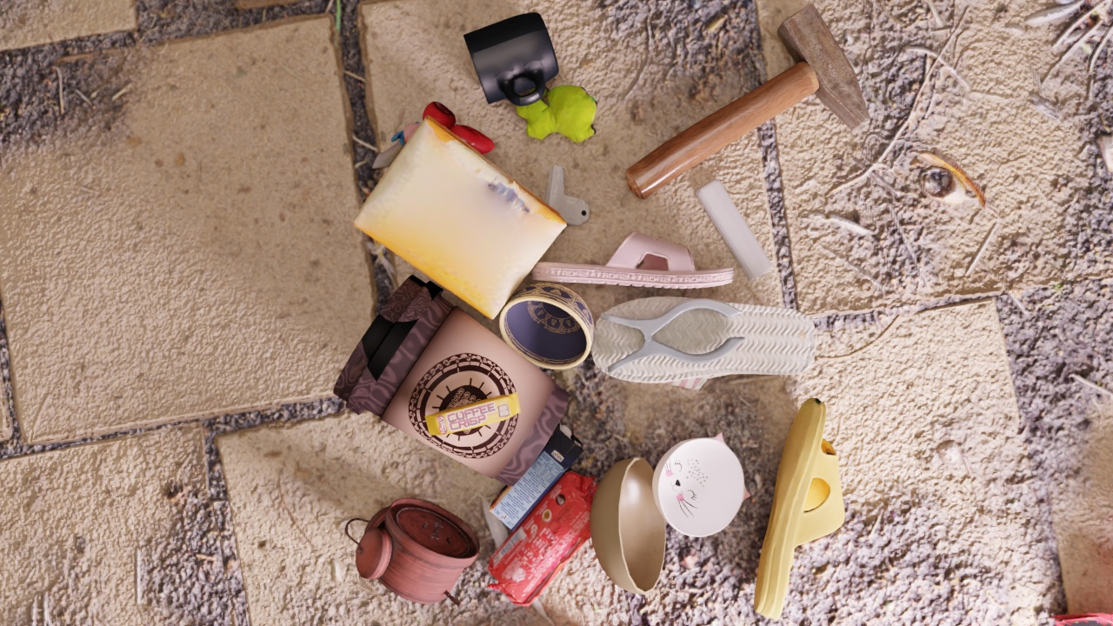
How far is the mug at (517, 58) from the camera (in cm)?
94.6
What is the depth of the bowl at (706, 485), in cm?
95.1
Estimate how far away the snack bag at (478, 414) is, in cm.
83.6
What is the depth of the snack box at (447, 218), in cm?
90.6
